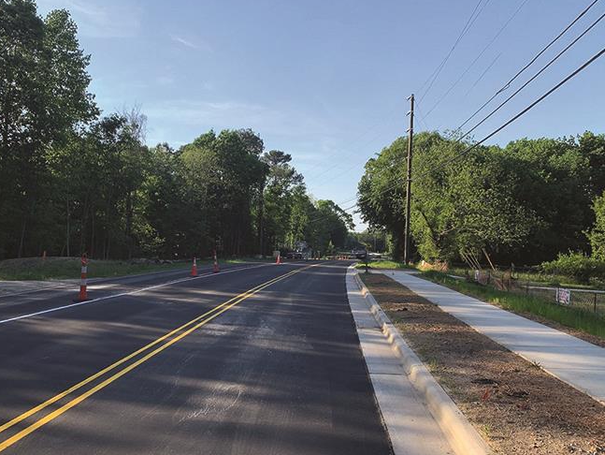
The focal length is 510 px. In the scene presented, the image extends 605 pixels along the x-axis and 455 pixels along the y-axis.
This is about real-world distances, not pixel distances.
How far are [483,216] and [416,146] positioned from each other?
18377 mm

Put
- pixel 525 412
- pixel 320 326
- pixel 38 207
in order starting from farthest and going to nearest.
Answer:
pixel 38 207 → pixel 320 326 → pixel 525 412

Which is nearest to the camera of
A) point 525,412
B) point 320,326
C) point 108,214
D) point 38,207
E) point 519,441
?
point 519,441

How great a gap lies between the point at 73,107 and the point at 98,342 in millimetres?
34884

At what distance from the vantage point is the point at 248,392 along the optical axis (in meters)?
6.39

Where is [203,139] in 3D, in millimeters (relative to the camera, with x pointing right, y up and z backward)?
(-13782, 12151, -71226)

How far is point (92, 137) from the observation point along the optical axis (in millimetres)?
38518

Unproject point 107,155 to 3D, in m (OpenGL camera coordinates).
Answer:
(-14.64, 5.36, -38.32)

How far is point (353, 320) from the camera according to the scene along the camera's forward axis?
12.9 meters

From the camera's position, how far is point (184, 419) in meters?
5.34

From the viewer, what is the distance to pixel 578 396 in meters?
6.23

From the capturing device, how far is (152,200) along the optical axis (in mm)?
52021

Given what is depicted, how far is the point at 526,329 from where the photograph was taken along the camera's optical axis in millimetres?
11369

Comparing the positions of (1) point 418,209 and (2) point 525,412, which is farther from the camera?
(1) point 418,209

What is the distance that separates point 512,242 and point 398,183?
12910 millimetres

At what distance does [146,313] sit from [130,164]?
2916cm

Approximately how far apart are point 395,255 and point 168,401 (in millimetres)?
65031

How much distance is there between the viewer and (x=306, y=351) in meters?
9.00

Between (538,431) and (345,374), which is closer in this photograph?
(538,431)

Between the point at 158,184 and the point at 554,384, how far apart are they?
158 feet

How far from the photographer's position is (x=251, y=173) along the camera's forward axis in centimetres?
6901

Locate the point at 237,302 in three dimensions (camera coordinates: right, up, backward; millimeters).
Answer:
(-1904, -2188, -14933)
